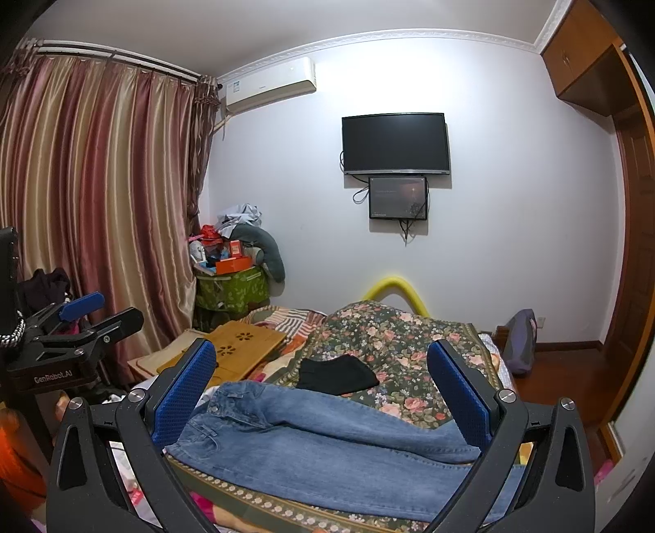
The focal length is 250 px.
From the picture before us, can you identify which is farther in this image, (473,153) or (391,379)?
(473,153)

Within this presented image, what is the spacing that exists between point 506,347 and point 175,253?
2.511m

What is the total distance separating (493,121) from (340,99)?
3.806 feet

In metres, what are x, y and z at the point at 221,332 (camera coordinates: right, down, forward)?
(-0.464, 0.285, 1.117)

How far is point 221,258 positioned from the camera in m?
1.834

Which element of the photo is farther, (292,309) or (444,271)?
(444,271)

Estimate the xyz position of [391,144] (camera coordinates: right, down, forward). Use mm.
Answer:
(489, -863, 1510)

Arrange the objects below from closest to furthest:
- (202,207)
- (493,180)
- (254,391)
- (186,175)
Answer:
(254,391), (493,180), (186,175), (202,207)

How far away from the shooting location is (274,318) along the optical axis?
133.9 cm

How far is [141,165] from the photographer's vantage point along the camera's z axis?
4.609 feet

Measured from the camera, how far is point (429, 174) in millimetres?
1484

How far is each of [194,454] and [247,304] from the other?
1523 mm

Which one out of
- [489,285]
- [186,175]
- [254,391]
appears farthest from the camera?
[186,175]

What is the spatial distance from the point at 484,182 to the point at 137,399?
74.63 inches

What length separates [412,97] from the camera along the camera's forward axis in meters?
1.412

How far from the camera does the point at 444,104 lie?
4.403ft

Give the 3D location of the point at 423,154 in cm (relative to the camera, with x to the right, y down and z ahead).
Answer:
(68.9, -78.1, 144.9)

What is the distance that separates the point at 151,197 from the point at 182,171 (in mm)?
415

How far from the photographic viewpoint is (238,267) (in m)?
1.768

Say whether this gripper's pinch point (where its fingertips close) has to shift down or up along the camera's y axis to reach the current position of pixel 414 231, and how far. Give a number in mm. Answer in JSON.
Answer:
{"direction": "up", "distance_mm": 316}

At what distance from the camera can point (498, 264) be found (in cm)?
146.3

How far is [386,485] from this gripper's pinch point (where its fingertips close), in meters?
0.383

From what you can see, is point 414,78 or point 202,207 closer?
point 414,78

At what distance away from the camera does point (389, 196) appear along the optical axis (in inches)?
62.76

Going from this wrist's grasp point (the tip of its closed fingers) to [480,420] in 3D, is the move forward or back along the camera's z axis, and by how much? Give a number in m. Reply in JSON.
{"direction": "back", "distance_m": 0.063}

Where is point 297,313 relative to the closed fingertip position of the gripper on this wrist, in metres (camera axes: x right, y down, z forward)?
(-0.126, 0.193, 1.271)

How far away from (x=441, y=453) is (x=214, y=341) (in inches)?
38.14
